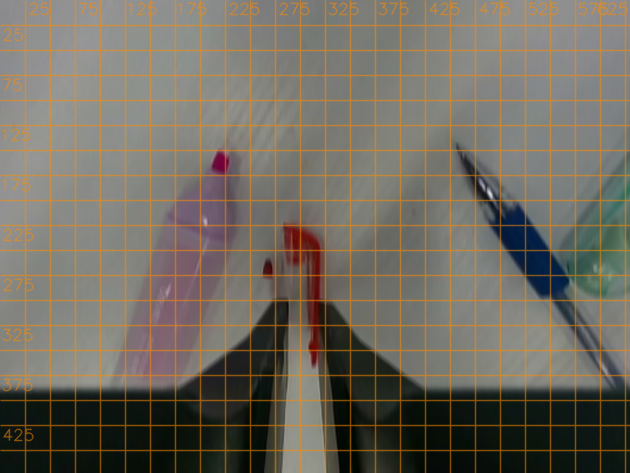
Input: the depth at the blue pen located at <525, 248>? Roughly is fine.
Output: 140mm
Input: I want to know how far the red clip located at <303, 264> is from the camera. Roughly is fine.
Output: 155mm
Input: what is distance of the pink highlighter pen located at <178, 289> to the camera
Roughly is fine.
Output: 155mm
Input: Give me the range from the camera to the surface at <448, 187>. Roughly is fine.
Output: 145mm
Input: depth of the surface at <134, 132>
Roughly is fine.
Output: 155mm
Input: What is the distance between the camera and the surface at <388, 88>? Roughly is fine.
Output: 142mm
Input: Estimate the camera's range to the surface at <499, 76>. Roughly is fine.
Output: 137mm
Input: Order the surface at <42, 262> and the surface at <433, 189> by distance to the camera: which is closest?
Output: the surface at <433, 189>
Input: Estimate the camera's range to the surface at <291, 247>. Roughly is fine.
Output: 153mm
